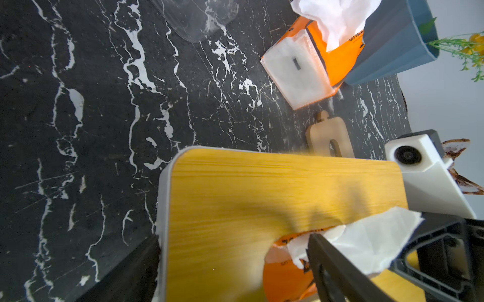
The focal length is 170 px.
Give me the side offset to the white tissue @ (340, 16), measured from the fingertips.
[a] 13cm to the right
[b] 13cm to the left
[a] 13cm to the right

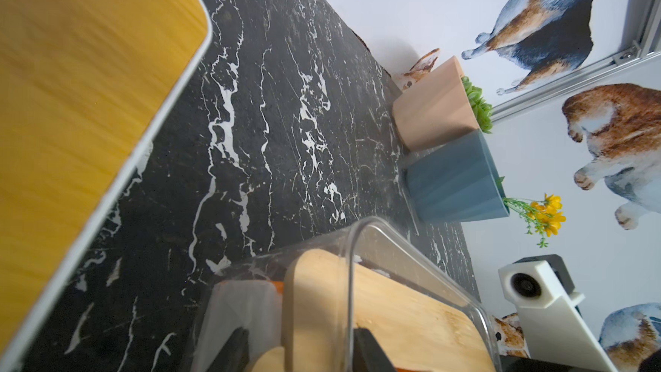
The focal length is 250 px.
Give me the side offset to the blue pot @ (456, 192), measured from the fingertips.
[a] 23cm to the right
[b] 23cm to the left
[a] 23cm to the right

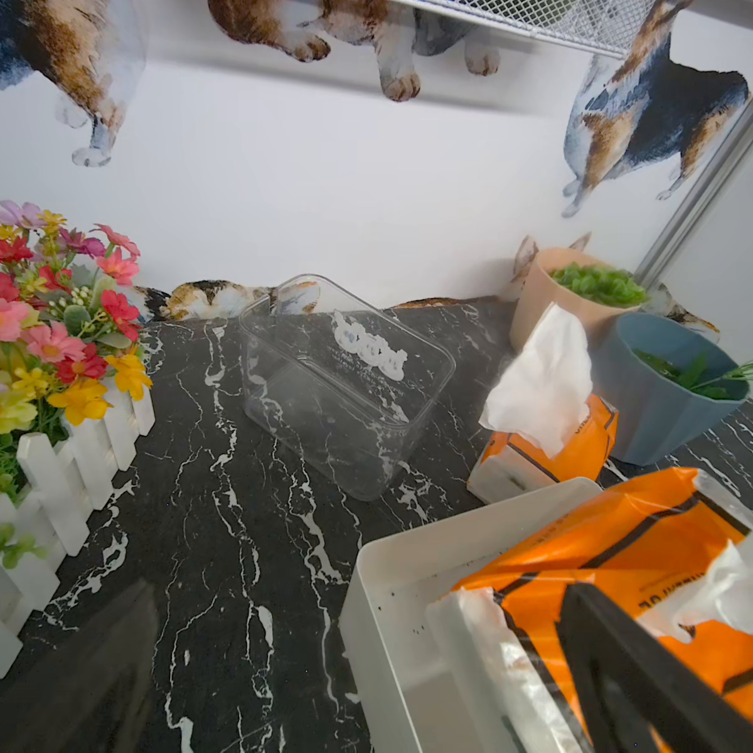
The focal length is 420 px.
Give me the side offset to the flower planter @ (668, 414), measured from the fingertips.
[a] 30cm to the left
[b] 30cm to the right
[b] 30cm to the right

